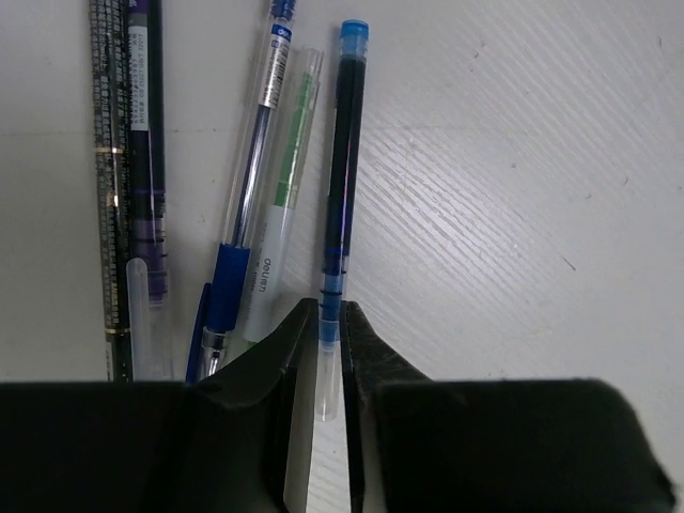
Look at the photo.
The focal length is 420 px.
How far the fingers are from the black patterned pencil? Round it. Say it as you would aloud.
Three inches
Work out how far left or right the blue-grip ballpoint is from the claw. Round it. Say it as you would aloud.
One inch left
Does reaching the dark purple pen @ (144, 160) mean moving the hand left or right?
Left
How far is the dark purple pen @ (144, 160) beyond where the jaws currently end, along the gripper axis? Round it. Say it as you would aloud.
One inch
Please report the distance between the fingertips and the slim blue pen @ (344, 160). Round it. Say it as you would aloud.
Two inches
